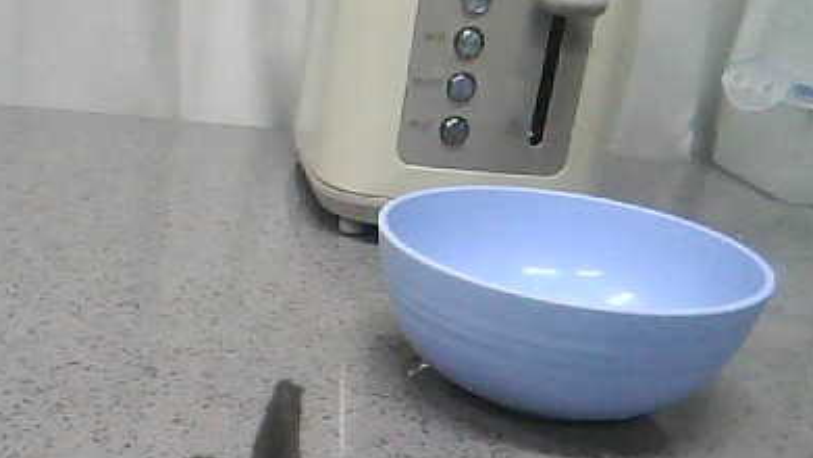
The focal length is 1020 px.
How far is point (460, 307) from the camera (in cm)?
32.0
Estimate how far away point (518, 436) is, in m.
0.342
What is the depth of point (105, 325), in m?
0.397
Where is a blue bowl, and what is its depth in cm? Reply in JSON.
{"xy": [572, 307], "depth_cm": 30.3}
